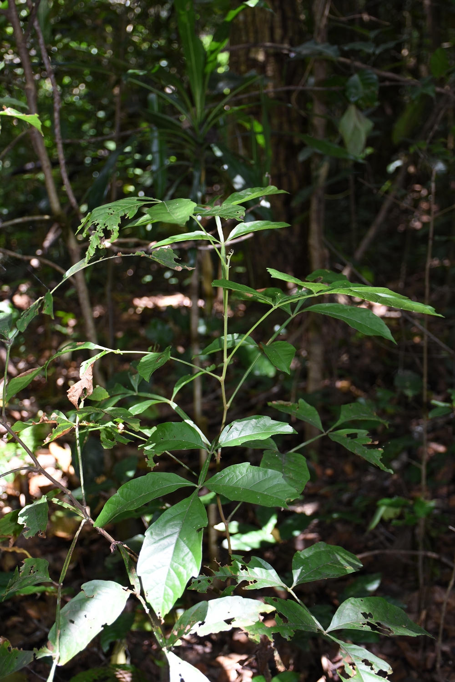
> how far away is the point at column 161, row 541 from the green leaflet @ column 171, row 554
Approximately 1.4 centimetres.
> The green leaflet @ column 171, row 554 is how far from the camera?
Approximately 46.9 centimetres.
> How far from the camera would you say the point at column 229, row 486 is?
Approximately 51.6 centimetres.
